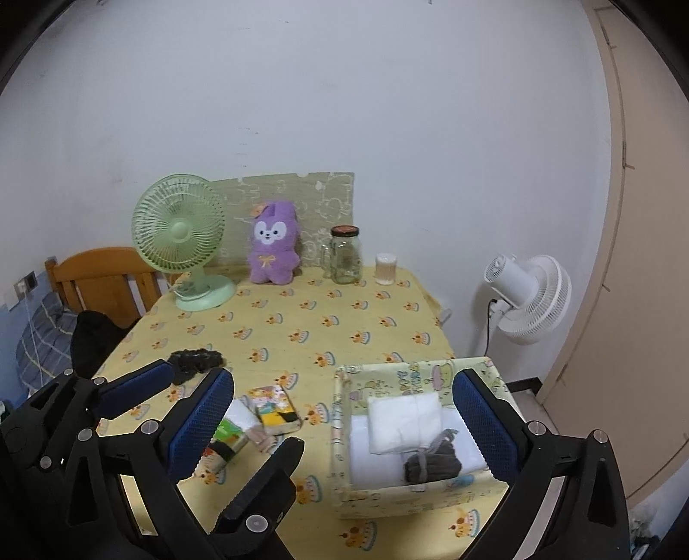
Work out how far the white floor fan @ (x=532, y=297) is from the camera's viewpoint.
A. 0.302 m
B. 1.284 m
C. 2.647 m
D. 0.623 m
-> D. 0.623 m
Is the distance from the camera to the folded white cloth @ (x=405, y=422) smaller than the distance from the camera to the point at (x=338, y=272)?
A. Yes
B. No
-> A. Yes
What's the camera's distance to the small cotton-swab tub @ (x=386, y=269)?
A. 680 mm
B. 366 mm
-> A. 680 mm
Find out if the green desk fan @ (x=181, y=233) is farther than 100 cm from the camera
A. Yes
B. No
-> B. No
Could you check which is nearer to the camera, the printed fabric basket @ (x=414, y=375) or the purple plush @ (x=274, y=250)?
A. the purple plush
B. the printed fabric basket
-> B. the printed fabric basket
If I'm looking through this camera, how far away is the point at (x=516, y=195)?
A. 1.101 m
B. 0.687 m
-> B. 0.687 m
